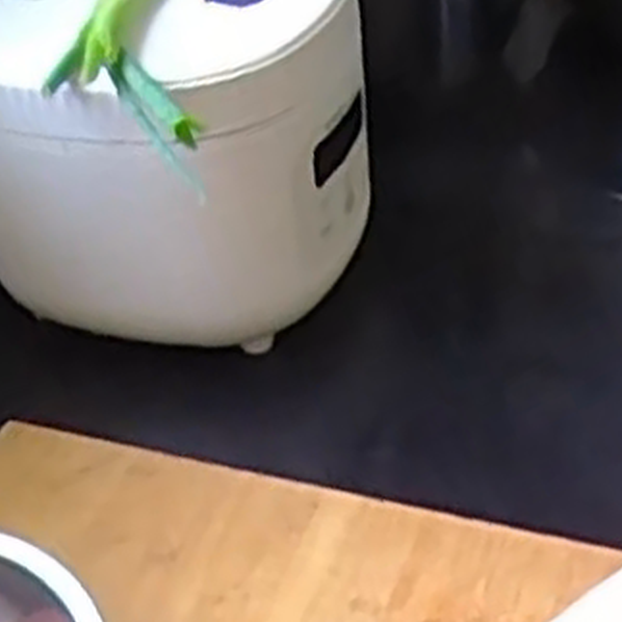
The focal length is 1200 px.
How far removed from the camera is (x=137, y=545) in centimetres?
59.6

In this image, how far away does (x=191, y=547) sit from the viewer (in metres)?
0.59

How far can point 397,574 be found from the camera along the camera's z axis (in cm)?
57.4

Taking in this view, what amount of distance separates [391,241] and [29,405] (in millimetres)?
313

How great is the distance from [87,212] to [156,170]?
5.7cm

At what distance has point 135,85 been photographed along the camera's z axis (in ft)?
1.99

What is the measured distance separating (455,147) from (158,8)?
35.5 centimetres

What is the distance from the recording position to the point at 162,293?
0.69 meters

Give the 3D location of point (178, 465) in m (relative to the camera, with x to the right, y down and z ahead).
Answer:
(-0.072, 0.083, 0.639)

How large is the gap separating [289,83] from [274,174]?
0.05 m

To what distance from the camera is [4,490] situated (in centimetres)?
63.1

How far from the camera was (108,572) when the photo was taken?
1.911ft

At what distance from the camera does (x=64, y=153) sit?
0.64 meters

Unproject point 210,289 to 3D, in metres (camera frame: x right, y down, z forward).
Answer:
(-0.057, -0.012, 0.680)

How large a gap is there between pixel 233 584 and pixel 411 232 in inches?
17.49

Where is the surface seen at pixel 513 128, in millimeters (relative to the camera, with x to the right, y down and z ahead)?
(158, -142, 969)

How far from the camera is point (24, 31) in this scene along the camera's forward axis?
0.67 metres
